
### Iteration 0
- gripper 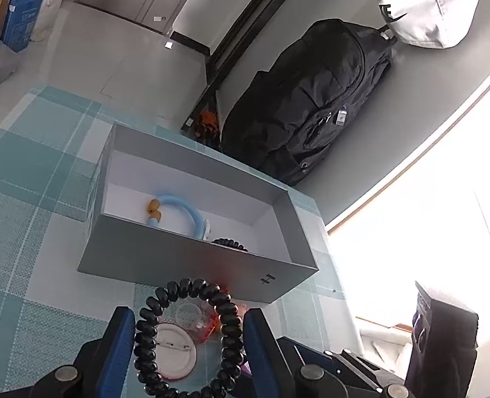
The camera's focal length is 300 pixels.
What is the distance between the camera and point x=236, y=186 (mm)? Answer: By my estimate, point x=236, y=186 is 289 mm from the camera.

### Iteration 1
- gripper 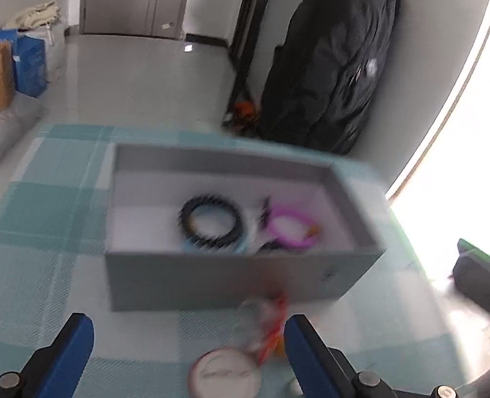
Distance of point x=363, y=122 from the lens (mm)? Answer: Measured from the camera, point x=363, y=122 is 563 mm away.

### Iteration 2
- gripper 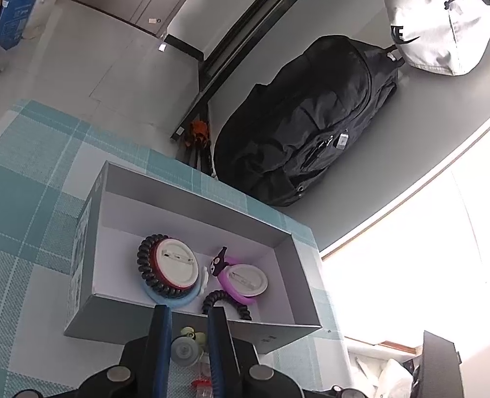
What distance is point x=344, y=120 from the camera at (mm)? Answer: Relative to the camera, point x=344, y=120 sits at a depth of 518 mm.
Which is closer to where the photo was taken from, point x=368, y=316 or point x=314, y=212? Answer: Measured from the camera, the closer of point x=368, y=316 and point x=314, y=212 is point x=314, y=212.

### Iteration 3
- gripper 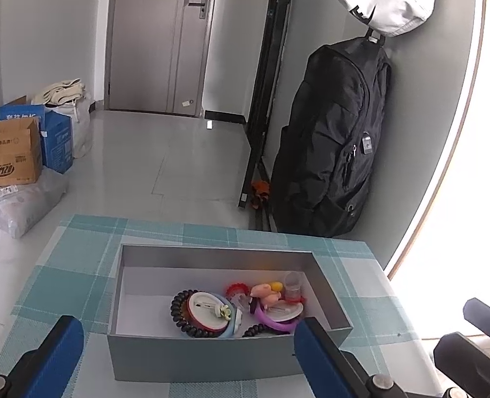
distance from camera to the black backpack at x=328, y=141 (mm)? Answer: Along the camera's viewing axis, the black backpack at x=328, y=141 is 549 mm out.
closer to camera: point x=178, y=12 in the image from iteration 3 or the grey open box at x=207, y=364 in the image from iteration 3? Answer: In the comparison between point x=178, y=12 in the image from iteration 3 and the grey open box at x=207, y=364 in the image from iteration 3, the closer to the camera is the grey open box at x=207, y=364 in the image from iteration 3.
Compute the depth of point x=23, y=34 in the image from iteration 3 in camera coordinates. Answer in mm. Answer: Looking through the camera, point x=23, y=34 in the image from iteration 3 is about 1029 mm away.
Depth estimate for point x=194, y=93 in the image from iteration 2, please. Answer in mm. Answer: From where the picture was taken, point x=194, y=93 in the image from iteration 2 is about 1750 mm away.
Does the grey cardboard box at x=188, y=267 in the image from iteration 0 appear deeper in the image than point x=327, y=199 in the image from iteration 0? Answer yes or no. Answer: no
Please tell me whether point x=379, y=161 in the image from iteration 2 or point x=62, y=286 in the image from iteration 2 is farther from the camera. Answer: Of point x=379, y=161 in the image from iteration 2 and point x=62, y=286 in the image from iteration 2, the more distant from the viewpoint is point x=379, y=161 in the image from iteration 2.
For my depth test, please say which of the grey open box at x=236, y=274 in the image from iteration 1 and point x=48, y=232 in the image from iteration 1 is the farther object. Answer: From the camera's viewpoint, the farther of the grey open box at x=236, y=274 in the image from iteration 1 and point x=48, y=232 in the image from iteration 1 is point x=48, y=232 in the image from iteration 1.
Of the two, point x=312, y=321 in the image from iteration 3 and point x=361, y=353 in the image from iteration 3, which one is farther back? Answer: For point x=312, y=321 in the image from iteration 3 versus point x=361, y=353 in the image from iteration 3, the deeper object is point x=361, y=353 in the image from iteration 3.
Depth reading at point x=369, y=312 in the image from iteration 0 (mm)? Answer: The z-distance from the camera to point x=369, y=312 in the image from iteration 0 is 923 mm.
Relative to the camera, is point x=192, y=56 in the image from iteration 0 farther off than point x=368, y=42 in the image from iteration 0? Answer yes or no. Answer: yes
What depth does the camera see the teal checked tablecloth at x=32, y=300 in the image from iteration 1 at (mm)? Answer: The image puts the teal checked tablecloth at x=32, y=300 in the image from iteration 1 at a depth of 148 mm.
